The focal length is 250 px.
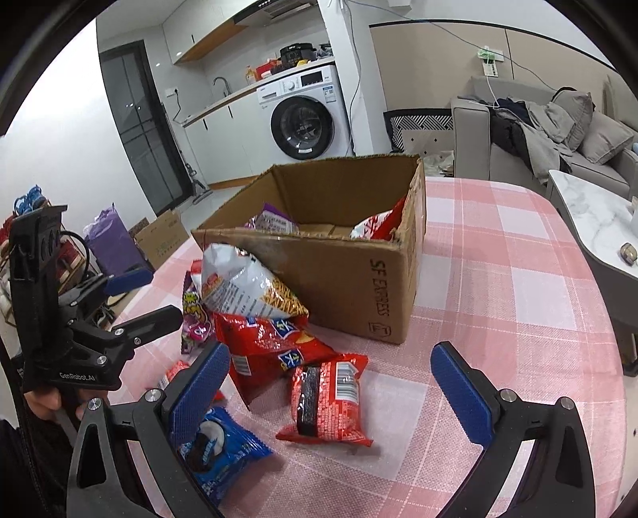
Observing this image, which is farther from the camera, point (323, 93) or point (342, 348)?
point (323, 93)

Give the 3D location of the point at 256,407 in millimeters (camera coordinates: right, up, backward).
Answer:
(-63, -114, -183)

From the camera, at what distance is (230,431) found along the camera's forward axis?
148 mm

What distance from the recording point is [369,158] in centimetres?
25.4

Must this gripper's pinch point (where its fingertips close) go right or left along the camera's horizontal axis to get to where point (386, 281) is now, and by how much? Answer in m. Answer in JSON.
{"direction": "right", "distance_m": 0.034}

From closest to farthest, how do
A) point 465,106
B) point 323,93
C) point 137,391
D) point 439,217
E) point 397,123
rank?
point 137,391, point 439,217, point 465,106, point 323,93, point 397,123

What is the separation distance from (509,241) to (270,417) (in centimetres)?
34.5

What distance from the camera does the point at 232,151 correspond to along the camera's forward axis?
222.1 cm

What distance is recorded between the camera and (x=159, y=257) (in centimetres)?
135.4

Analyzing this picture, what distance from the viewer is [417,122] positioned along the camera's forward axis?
1844 millimetres

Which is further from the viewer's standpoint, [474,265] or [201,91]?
[201,91]

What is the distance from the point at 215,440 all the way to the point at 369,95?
2.30m

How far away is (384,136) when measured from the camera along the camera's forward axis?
2.08 meters

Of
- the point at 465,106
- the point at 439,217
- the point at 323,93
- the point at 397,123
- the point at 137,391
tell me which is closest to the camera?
the point at 137,391

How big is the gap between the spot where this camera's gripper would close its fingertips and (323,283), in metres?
0.06

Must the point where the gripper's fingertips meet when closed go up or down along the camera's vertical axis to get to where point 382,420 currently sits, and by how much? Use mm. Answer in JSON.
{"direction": "down", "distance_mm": 72}

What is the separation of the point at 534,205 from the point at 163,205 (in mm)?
3168

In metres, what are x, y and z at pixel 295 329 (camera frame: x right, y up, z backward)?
(-0.027, -0.042, -0.189)

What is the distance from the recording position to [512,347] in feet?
0.55

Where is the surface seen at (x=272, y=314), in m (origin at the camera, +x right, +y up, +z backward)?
(-0.044, -0.030, -0.183)

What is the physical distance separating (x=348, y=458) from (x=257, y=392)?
9.3 centimetres

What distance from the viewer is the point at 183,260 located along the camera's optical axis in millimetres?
414

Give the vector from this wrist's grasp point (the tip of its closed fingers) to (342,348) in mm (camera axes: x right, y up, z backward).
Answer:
(11, -29, -83)

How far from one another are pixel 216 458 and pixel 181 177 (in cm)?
320.1

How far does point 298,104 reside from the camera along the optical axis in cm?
158.6

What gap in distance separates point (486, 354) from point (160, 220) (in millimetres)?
1746

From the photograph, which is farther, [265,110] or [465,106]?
[265,110]
